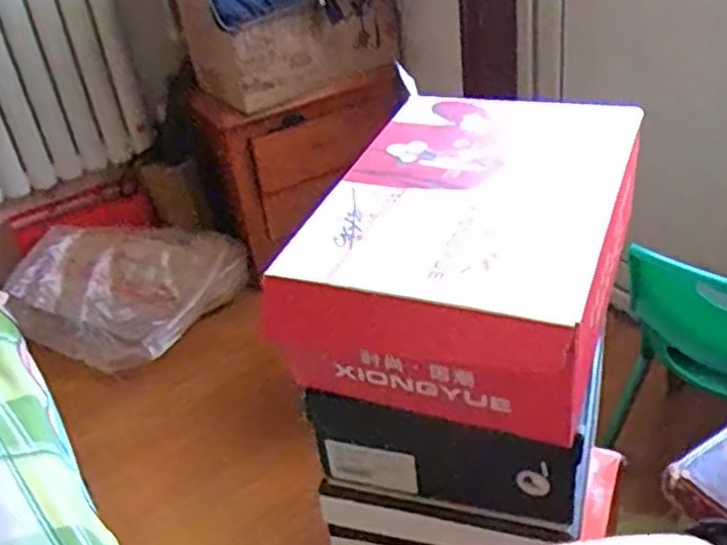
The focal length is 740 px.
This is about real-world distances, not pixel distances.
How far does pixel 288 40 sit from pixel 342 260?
4.292 feet

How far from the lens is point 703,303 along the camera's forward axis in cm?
106.2

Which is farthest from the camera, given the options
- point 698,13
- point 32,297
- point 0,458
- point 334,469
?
point 32,297

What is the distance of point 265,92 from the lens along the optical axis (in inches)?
63.13

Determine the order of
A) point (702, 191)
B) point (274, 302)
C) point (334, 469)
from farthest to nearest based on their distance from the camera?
point (702, 191)
point (334, 469)
point (274, 302)

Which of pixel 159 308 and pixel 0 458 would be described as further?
pixel 159 308

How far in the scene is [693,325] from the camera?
43.33 inches

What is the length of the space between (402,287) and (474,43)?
4.641 feet

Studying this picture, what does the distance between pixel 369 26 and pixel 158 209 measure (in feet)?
2.446

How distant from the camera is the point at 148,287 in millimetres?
1739

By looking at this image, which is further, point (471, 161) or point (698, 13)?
point (698, 13)

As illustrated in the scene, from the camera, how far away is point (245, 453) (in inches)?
57.47

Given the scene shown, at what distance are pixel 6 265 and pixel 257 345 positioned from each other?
27.26 inches

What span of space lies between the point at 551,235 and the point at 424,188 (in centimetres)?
11.4

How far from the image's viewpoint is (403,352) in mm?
546

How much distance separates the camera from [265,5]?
5.353ft

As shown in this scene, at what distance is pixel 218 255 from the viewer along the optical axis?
1839 mm

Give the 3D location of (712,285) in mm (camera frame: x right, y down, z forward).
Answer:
(484, 18, 1035)

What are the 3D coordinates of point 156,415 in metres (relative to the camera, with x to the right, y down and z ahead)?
(-0.439, 0.302, 1.579)

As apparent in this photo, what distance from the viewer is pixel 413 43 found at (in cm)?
196.1

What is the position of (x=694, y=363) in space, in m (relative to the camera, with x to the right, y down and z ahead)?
(0.507, 0.139, 1.146)

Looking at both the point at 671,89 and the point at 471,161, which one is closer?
the point at 471,161

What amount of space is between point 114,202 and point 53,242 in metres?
0.287
